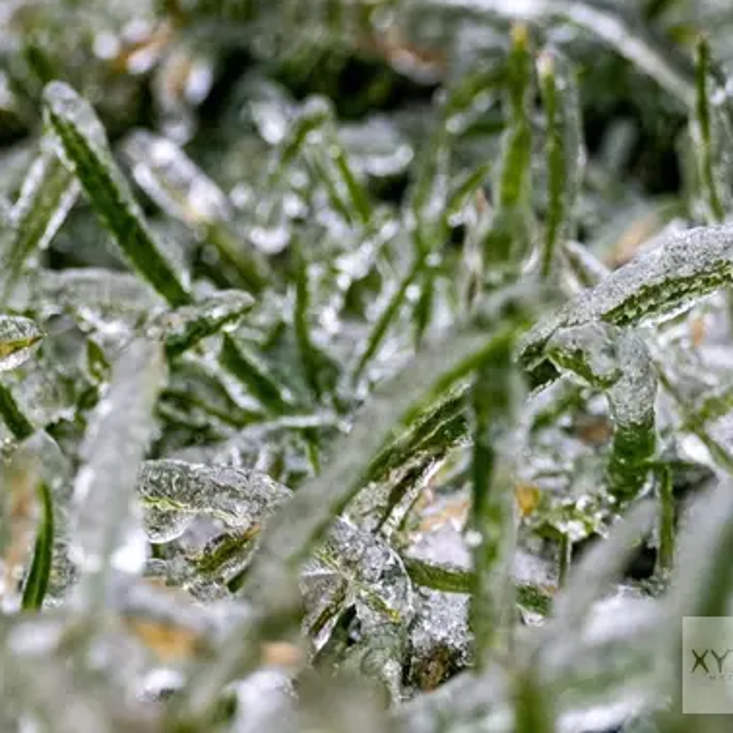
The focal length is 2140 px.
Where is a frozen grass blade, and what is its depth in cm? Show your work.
Pixel: (497, 503)
Edges: (489, 666), (501, 348)
Apparent size = sqrt((501 - 489)^2 + (666 - 348)^2) = 318 px
True size ≈ 3.2 cm
Depth = focal length * true size / apparent size = 2140 * 3.2 / 318 = 21.5 cm
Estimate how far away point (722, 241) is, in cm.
26.1
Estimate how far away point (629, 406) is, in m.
0.263
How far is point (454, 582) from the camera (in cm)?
25.6
